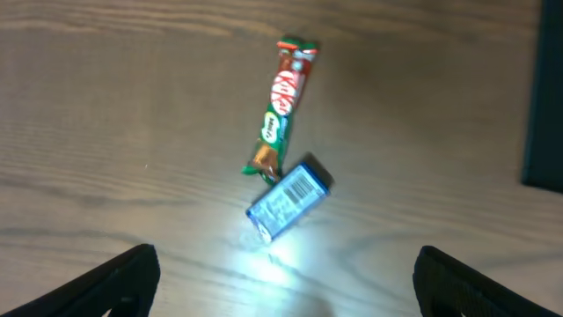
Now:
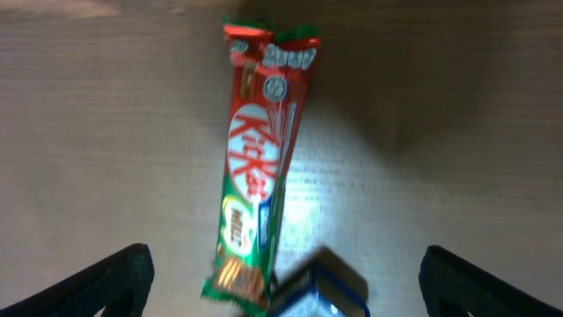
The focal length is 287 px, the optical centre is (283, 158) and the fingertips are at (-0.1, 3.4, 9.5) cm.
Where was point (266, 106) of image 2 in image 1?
[293, 72]
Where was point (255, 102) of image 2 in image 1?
[288, 70]
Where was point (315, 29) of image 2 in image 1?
[315, 45]
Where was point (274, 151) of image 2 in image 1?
[294, 91]
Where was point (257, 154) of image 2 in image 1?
[285, 92]
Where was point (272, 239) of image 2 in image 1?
[285, 139]
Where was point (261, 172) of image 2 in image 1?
[286, 100]
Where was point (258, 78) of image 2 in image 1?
[290, 62]
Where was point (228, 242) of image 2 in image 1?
[264, 135]
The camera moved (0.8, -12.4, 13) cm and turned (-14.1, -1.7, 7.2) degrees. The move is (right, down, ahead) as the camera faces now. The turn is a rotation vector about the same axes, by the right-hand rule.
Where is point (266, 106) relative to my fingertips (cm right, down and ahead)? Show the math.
Same point in image 1: (293, 72)
Lens distortion: small
Corrected for the turn = (293, 72) rotated by (14.1, 1.7, -7.2) degrees = (286, -14)
Disparity in y = -14 − 106 = -120 px
Pixels from centre = -14 − 158 = -172 px
Depth = (focal length × move down − pixels from centre × move ahead) ÷ disparity = (287 × (-12.4) − (-172) × 13) ÷ (-120) = (-3558.8 − (-2236)) ÷ (-120) = -1322.8 ÷ (-120) = 11.0 cm
Right of the camera = (x − centre x) × depth ÷ focal length = (266 − 283) × 11.0 ÷ 287 = -0.7 cm
Down from the camera = (y − centre y) × depth ÷ focal length = (106 − 158) × 11.0 ÷ 287 = -2.0 cm
From the fingertips = (right, down, depth) − fingertips = (-0.7, -2.0, 11.0) − (-0.1, 3.4, 9.5) = (-0.6, -5.4, 1.5) cm
Would closing now pinch that exact spot? no
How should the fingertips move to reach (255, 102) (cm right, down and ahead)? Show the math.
Same point in image 1: (288, 70)
Lens distortion: small
Corrected for the turn = (288, 70) rotated by (14.1, 1.7, -7.2) degrees = (280, -16)
Disparity in y = -16 − 102 = -118 px
Pixels from centre = -16 − 158 = -174 px
Depth = (focal length × move down − pixels from centre × move ahead) ÷ disparity = (287 × (-12.4) − (-174) × 13) ÷ (-118) = (-3558.8 − (-2262)) ÷ (-118) = -1296.8 ÷ (-118) = 11.0 cm
Right of the camera = (x − centre x) × depth ÷ focal length = (255 − 283) × 11.0 ÷ 287 = -1.1 cm
Down from the camera = (y − centre y) × depth ÷ focal length = (102 − 158) × 11.0 ÷ 287 = -2.1 cm
From the fingertips = (right, down, depth) − fingertips = (-1.1, -2.1, 11.0) − (-0.1, 3.4, 9.5) = (-1.0, -5.5, 1.5) cm
Would closing now pinch that exact spot? no
